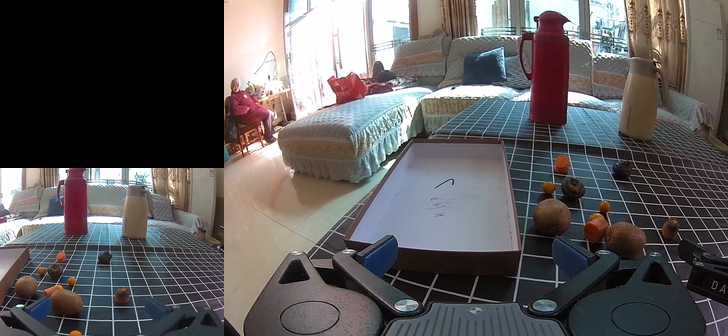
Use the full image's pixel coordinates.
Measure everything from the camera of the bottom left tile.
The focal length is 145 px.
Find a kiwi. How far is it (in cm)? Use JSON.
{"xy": [65, 301], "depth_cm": 23.3}
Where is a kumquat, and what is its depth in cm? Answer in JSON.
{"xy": [75, 333], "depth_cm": 19.2}
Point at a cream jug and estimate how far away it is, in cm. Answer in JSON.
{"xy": [135, 212], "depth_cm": 60.9}
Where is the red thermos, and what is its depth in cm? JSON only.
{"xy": [75, 199], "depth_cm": 64.7}
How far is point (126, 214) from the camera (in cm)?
63.2
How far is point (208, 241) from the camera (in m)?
1.483
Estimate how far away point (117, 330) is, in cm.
22.1
